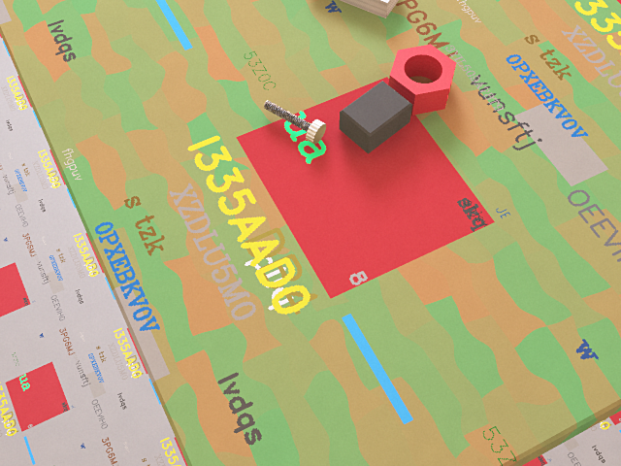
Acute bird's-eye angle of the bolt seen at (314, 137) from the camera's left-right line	35°
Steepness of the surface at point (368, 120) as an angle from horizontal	0°
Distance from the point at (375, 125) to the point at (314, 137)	38 millimetres
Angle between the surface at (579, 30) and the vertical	90°
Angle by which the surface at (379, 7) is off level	90°
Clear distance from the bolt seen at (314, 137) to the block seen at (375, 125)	9 millimetres
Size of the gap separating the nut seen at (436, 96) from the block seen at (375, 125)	5 millimetres
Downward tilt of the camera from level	59°
